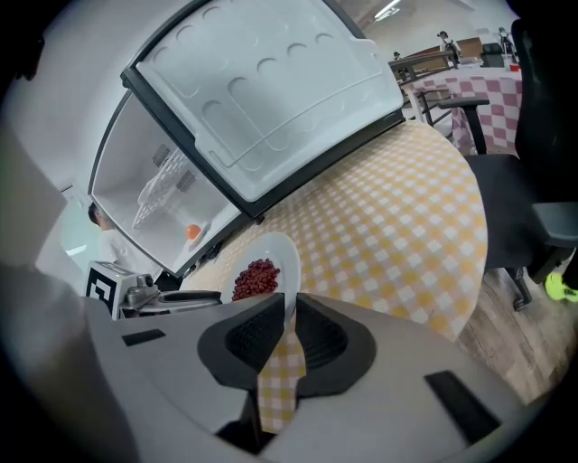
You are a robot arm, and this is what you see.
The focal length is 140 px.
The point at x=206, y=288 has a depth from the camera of 29.5 cm.
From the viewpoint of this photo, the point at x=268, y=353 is 8.2 cm away.
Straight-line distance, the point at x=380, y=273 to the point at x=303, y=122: 24.9 cm.
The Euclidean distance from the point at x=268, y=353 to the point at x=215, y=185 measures 26.9 cm.
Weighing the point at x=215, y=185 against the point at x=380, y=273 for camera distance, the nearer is the point at x=380, y=273.
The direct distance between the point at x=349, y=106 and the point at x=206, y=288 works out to 50.0 cm.
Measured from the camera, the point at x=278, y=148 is 22.3 cm away.
